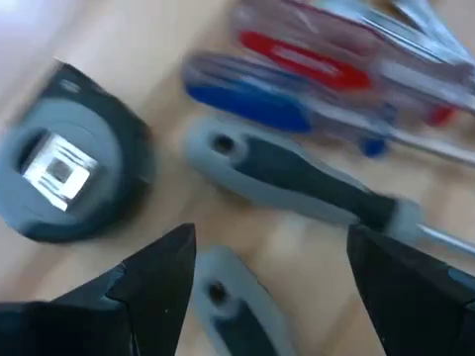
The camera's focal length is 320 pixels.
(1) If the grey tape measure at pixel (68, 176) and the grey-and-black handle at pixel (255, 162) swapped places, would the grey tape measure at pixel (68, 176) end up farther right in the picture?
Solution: yes
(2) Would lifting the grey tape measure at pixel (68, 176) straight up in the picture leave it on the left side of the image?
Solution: yes
